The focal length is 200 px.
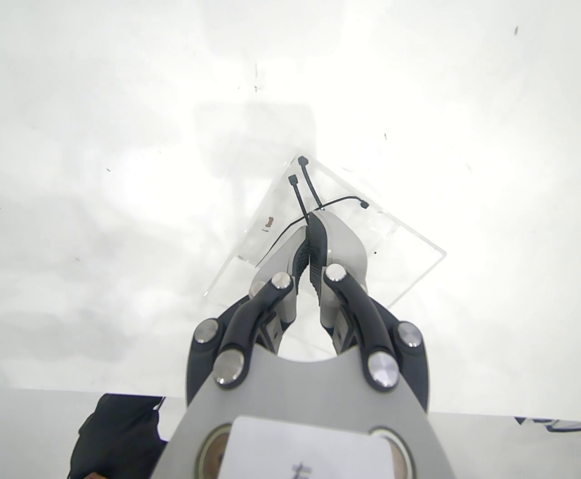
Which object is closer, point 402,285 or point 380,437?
point 380,437

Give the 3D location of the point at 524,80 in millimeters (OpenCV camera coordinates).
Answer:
(119, -80, 111)

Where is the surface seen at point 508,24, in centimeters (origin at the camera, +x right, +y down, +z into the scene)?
(10.2, -10.1, 10.2)

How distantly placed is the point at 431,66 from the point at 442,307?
0.178 m

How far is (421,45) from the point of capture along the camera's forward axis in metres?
0.104

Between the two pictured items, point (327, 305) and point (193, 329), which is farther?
point (193, 329)

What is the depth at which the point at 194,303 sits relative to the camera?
0.165 m

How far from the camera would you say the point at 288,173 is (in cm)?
12.7

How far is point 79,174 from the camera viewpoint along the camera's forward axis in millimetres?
122

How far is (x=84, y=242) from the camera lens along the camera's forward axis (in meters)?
0.139

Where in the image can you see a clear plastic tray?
[408,254]

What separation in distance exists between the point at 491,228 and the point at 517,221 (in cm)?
1.8

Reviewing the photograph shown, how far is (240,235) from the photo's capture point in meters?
0.142

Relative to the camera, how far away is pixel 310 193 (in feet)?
0.435

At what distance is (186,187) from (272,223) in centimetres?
5.8

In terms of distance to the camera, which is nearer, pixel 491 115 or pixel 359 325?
pixel 359 325

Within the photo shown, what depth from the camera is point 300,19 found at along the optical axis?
0.098 m

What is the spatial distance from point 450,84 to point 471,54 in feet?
0.050
